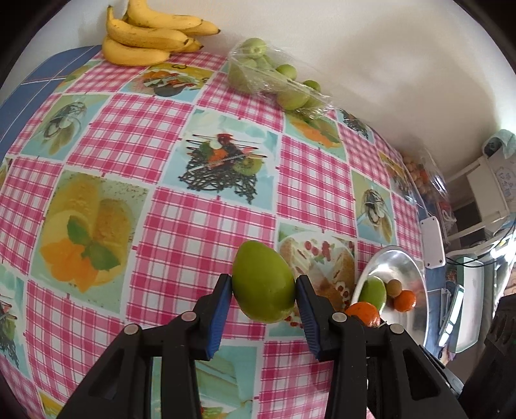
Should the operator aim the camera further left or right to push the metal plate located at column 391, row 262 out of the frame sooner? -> Left.
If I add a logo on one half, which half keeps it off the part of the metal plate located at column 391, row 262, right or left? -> Left.
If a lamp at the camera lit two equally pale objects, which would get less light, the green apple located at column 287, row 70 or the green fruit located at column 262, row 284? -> The green apple.
